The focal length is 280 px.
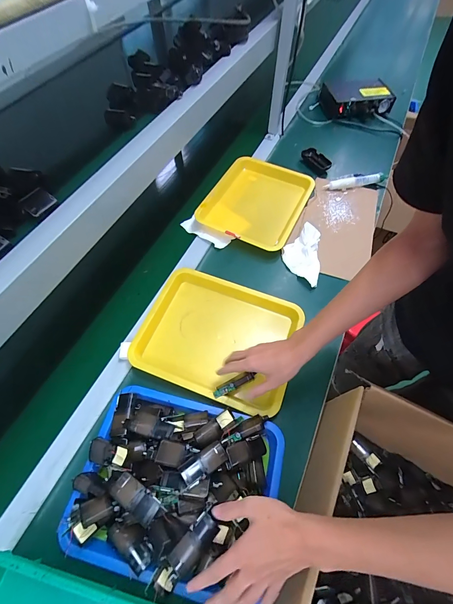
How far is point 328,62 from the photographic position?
1267mm

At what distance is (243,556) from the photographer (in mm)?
334

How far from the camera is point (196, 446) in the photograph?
466 mm

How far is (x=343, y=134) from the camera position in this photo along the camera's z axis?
1.048 meters

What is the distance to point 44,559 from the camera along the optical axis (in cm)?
45.2

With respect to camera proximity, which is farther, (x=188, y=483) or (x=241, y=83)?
(x=241, y=83)

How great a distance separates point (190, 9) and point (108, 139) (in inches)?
23.59

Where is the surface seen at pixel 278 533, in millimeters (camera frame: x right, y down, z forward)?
(60, 268, 324)

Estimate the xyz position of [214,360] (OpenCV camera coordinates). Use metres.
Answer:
(-0.027, 0.129, 0.619)

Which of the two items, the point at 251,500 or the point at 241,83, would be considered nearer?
the point at 251,500

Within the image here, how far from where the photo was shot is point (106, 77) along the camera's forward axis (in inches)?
20.40

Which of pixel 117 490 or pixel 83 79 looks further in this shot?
pixel 83 79

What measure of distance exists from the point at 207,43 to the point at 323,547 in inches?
35.77

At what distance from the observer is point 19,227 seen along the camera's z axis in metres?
0.402

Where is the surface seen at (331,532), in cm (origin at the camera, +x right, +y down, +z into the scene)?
(11.3, 24.9, 30.2)

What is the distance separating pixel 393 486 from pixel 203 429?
18.31 inches

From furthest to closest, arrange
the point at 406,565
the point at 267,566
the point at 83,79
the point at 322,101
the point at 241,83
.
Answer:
the point at 322,101 → the point at 241,83 → the point at 83,79 → the point at 267,566 → the point at 406,565

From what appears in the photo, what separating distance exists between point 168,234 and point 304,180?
45.5cm

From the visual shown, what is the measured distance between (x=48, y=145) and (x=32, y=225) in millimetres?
435

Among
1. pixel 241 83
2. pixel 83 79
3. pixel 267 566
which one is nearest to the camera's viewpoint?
pixel 267 566

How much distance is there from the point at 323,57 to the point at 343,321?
142.3cm

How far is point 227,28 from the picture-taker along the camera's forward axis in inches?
26.53

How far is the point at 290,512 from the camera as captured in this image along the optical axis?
1.102ft
